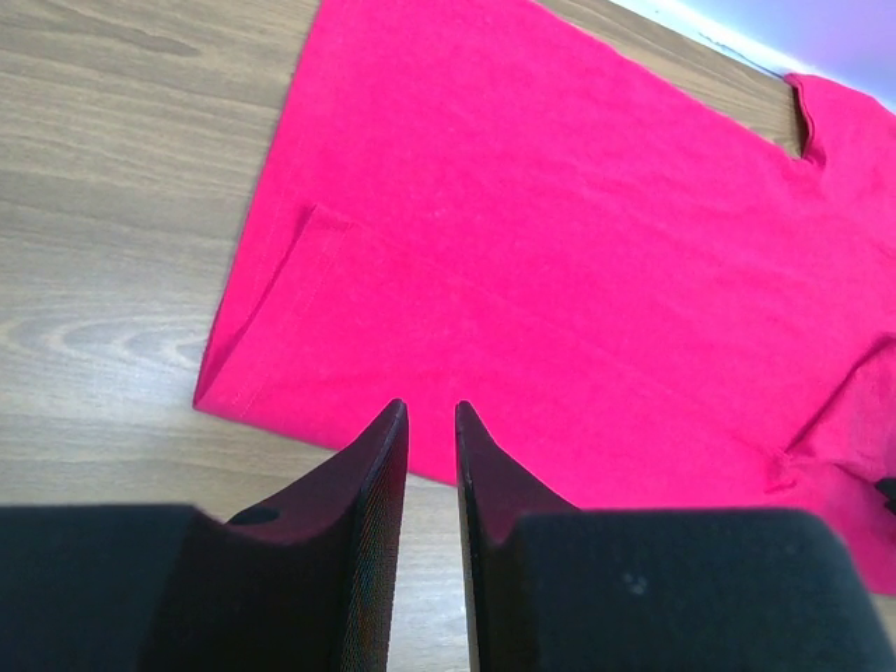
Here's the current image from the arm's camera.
Operator: distance from fingertips to the red cloth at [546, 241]? I need it in mm. Just the number.
Robot: 252
